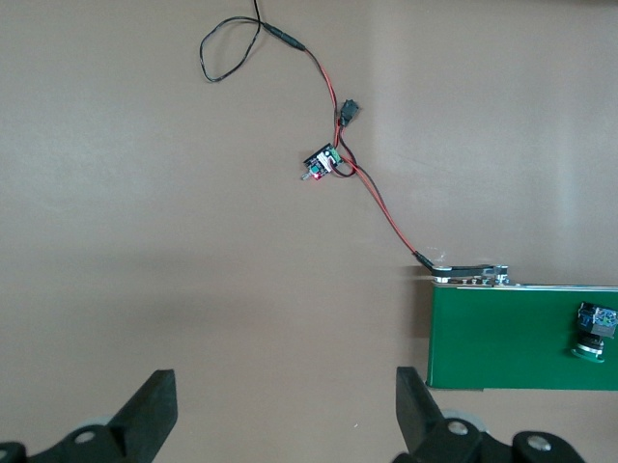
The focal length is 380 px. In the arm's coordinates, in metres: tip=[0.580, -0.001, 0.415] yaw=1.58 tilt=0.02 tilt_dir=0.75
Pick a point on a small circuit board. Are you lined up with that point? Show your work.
Small circuit board: pixel (321, 163)
Spot straight below the gripper: (302, 248)
Offset right in the image: about 0.031 m
Offset up in the image: about 0.130 m
Image right, in the arm's axes = (cos(yaw), sin(yaw)) = (cos(1.58), sin(1.58)) = (-0.009, 1.000)
Image up, in the arm's axes = (-sin(yaw), cos(yaw)) = (-1.000, -0.009)
Move = offset right * image right + offset up * image up = 0.031 * (-0.009, 1.000) + 0.130 * (-1.000, -0.009) = (-0.130, 0.030) m
Goal = tip + move = (0.580, -0.001) + (-0.130, 0.030) = (0.450, 0.029) m
Length of the move = sqrt((-0.130)^2 + 0.030^2) = 0.133 m
Lined up (within 0.02 m)? 0.133 >= 0.02, so no
